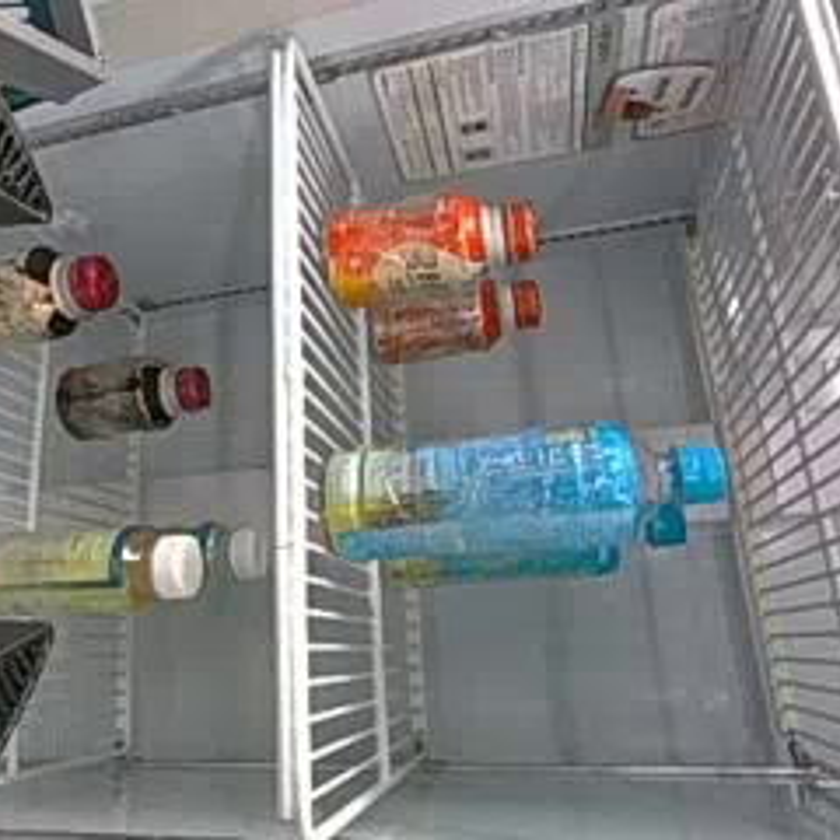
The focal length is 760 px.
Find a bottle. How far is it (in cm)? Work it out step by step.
Location: (124, 393)
Opposite edges: (56, 407), (208, 382)
Size in pixels = sqrt((208 - 56)**2 + (407 - 382)**2) = 154 px
Real size ~ 13.4 cm
Depth = focal length * real size / size in pixels = 760 * 13.4 / 154 = 66.1 cm
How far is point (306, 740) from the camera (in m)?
0.347
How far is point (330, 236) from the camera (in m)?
0.478
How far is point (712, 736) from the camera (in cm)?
60.4
